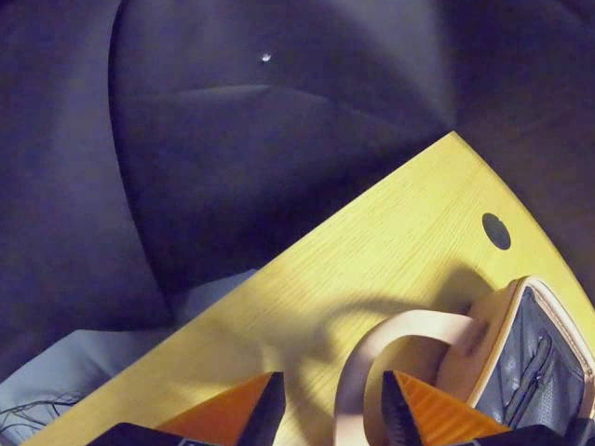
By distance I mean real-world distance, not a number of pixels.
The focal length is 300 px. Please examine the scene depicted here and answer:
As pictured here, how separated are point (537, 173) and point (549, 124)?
87 millimetres

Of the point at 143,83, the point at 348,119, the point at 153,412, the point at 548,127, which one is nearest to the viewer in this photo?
the point at 153,412

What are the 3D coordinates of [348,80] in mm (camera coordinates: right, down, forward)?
(57, -202, 328)

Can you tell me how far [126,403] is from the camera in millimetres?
129

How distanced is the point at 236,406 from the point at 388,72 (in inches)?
15.37

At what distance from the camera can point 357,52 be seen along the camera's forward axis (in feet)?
0.967

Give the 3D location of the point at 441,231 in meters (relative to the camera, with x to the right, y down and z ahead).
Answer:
(0.147, 0.008, 0.279)

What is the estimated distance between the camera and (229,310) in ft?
0.605

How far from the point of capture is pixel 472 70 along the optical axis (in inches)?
10.53

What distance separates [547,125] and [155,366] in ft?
1.465

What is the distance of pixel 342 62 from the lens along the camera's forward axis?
30.7cm

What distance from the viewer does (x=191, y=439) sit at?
0.227 feet

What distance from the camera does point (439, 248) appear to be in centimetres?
26.6

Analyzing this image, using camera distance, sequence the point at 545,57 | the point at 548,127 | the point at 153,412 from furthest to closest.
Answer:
the point at 548,127 > the point at 545,57 > the point at 153,412

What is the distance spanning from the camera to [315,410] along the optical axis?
15.9cm

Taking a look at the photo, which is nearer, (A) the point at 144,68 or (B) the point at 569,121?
(B) the point at 569,121

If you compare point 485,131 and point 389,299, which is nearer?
point 389,299

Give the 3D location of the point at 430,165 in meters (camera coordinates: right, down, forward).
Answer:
(0.158, -0.082, 0.328)

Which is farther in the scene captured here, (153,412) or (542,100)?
(542,100)

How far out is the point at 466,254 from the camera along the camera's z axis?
0.271 metres

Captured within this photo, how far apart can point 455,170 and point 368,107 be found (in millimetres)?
148

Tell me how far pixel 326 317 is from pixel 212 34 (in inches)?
13.73

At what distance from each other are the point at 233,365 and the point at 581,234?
0.460 m
